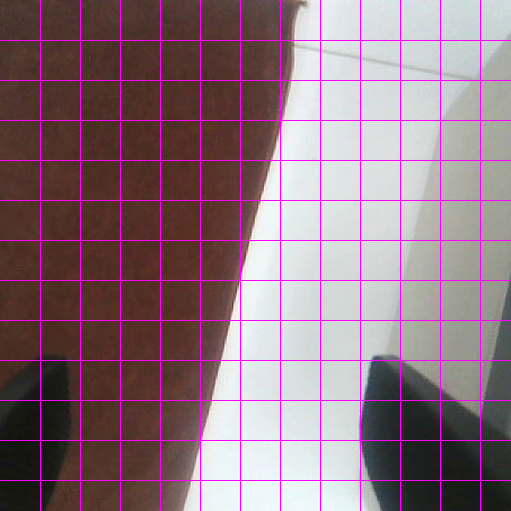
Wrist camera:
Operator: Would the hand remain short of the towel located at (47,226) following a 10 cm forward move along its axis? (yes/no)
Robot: Yes.
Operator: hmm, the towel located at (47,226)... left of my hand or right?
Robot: Left.
